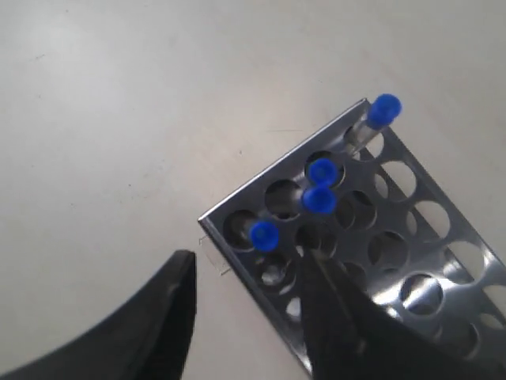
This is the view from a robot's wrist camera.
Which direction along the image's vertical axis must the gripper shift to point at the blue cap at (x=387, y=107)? Up.
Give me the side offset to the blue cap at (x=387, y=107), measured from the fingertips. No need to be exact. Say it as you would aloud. Right by six centimetres.
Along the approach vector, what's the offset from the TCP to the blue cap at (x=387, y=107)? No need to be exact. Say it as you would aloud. Six centimetres.
